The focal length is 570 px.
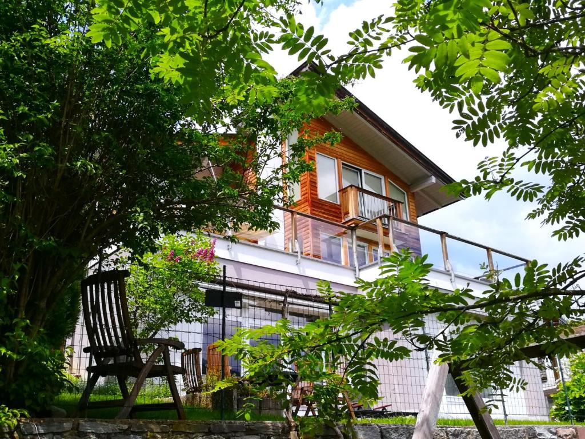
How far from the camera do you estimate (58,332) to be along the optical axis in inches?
237

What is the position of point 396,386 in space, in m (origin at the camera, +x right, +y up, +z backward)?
(2.06, -3.33, -11.43)

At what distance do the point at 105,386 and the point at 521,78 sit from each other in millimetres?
6699

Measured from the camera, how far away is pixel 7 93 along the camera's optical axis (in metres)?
4.72

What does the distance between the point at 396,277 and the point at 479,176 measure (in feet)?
3.11

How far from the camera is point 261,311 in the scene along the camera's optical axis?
1166 cm

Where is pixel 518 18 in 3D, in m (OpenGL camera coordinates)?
(0.86, 0.77, -2.18)

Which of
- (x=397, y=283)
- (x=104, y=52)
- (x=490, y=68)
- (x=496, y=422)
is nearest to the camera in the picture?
(x=490, y=68)

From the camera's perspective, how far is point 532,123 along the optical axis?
2.86 metres

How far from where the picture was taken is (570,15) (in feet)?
8.01

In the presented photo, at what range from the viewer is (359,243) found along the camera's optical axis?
567 inches

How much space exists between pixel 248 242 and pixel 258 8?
9.38 metres

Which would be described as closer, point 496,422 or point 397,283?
point 397,283

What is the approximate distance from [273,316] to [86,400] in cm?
624

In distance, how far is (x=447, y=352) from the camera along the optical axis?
2.66m

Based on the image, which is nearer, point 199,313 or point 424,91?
point 424,91

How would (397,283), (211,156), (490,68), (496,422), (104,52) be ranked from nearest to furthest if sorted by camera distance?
(490,68) → (397,283) → (104,52) → (211,156) → (496,422)

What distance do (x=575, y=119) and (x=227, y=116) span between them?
4263mm

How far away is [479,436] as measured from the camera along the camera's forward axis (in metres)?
6.59

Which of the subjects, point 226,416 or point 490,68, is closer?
point 490,68

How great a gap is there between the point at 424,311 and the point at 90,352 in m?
4.26

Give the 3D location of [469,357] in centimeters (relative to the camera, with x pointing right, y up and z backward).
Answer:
(86, -67, -277)

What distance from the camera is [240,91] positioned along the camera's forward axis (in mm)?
2531
